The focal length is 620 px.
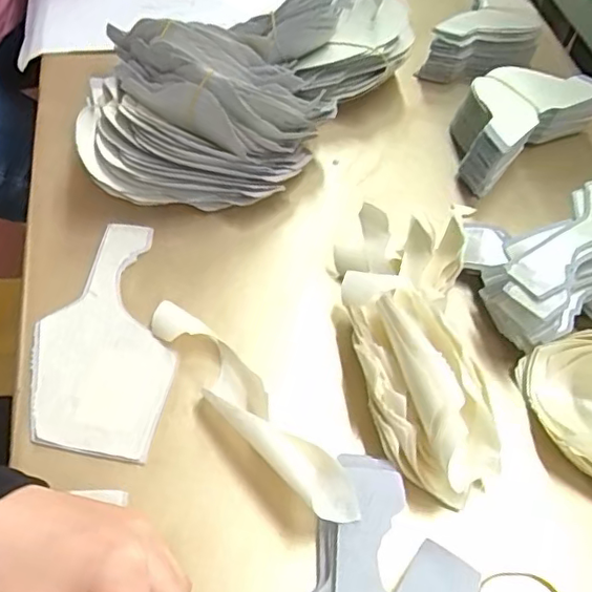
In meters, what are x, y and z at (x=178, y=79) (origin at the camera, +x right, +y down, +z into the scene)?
(-0.083, -0.153, 0.448)

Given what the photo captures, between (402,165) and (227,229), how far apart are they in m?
0.17

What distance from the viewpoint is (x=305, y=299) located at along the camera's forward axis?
436mm

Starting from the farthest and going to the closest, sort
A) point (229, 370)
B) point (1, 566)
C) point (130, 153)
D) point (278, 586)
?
point (130, 153)
point (229, 370)
point (278, 586)
point (1, 566)

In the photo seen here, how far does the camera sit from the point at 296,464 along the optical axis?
0.33 m

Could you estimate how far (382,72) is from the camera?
0.55 meters

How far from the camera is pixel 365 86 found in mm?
550

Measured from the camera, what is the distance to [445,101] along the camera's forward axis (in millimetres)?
582

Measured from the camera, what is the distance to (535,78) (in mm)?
532

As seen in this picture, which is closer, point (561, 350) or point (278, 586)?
point (278, 586)

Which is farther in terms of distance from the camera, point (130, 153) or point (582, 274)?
point (130, 153)

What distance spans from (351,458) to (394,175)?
262mm

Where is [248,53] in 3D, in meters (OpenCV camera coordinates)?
(-0.038, -0.189, 0.499)

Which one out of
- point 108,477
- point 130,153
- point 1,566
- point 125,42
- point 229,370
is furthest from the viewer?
point 125,42

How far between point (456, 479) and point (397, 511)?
0.04 m

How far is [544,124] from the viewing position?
52.4cm

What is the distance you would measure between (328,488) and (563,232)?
22.5 cm

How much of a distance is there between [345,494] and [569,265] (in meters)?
0.20

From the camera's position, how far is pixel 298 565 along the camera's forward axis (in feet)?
1.06

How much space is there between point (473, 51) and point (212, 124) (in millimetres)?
269

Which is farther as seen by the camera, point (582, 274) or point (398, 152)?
point (398, 152)

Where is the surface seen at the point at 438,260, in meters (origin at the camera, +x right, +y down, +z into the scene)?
(0.099, -0.024, 0.435)

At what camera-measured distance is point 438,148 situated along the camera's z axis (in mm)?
548
